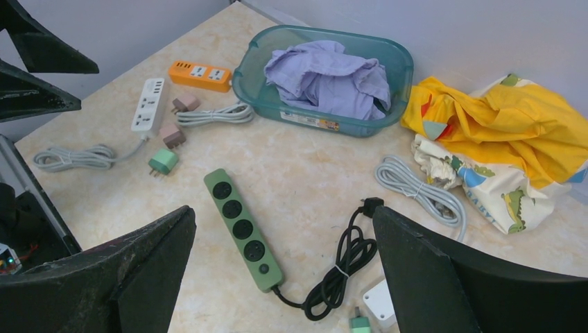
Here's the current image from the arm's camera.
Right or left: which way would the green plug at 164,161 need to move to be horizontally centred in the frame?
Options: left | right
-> right
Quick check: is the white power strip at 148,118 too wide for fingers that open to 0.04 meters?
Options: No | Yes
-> Yes
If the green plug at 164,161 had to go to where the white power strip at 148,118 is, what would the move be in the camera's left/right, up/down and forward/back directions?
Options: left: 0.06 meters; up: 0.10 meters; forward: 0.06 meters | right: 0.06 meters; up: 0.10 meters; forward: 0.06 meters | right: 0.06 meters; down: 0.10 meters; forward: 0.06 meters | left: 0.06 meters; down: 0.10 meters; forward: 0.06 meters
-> left: 0.06 meters; up: 0.10 meters; forward: 0.06 meters
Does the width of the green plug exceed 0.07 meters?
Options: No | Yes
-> No
